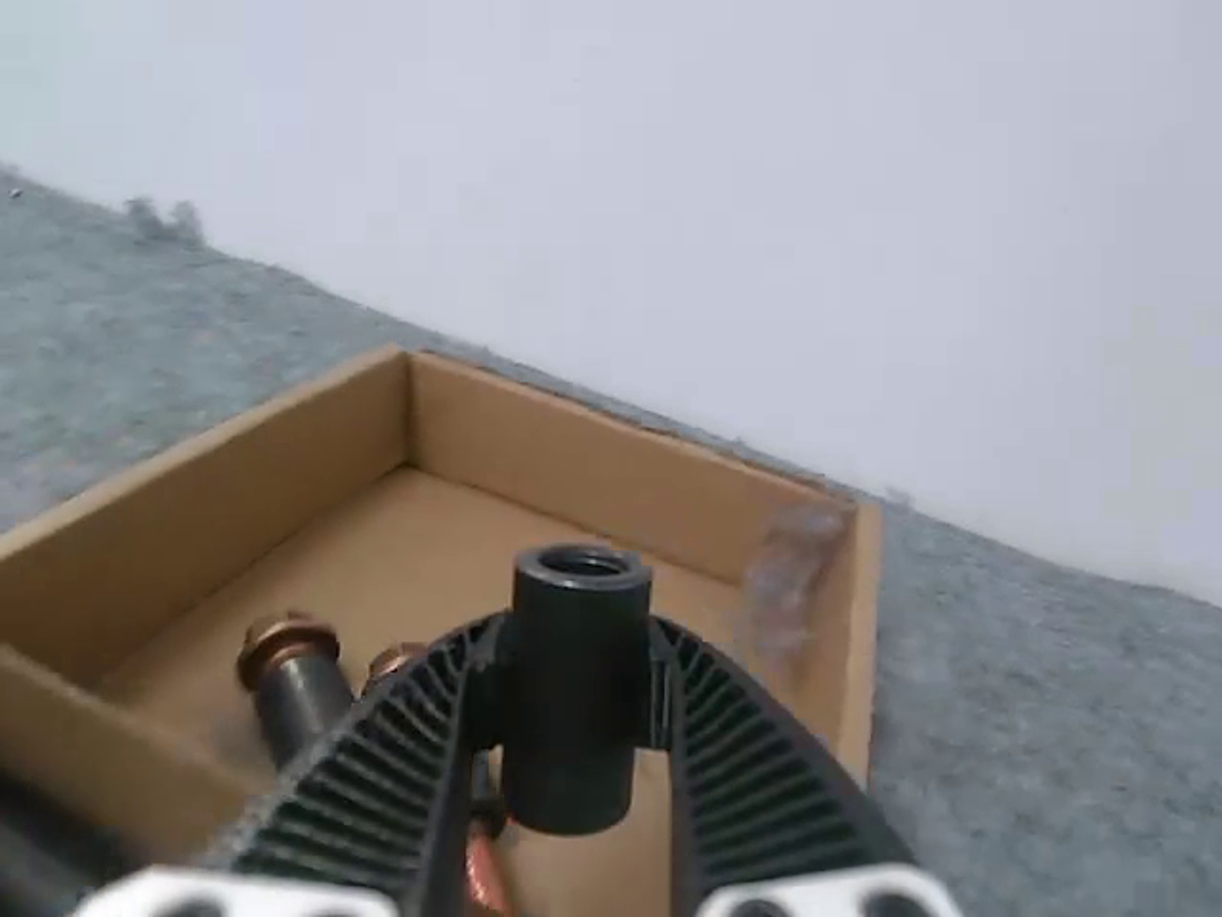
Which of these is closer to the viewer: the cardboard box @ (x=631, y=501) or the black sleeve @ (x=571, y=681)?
the black sleeve
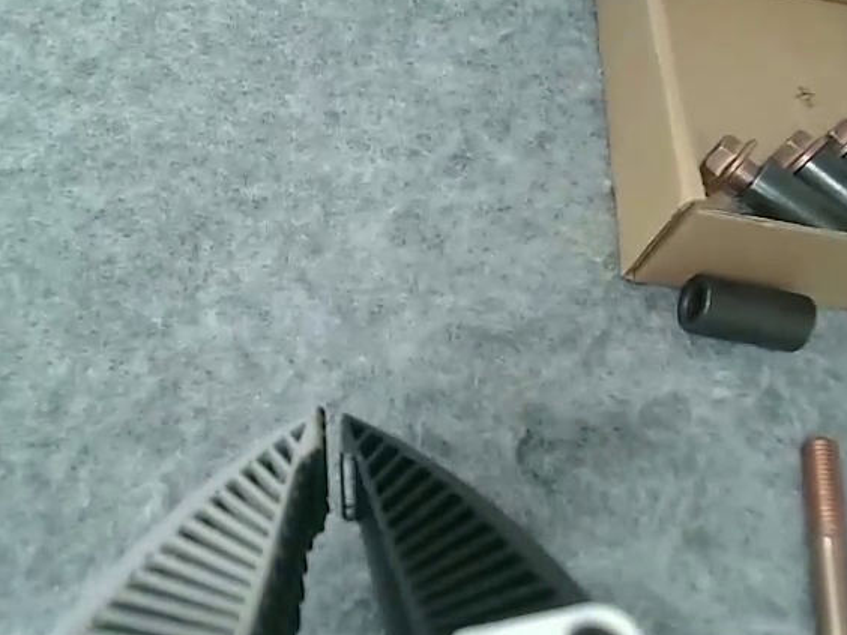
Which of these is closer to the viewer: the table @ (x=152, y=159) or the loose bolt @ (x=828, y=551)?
the loose bolt
